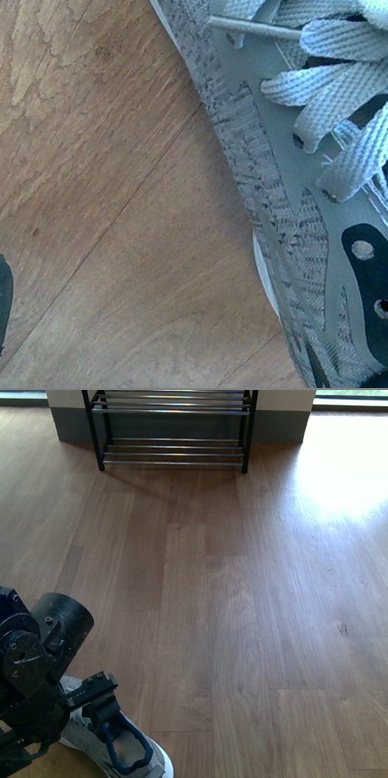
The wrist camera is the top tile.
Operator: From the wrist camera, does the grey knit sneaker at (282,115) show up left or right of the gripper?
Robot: right
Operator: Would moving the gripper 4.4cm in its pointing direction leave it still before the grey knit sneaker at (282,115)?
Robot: no
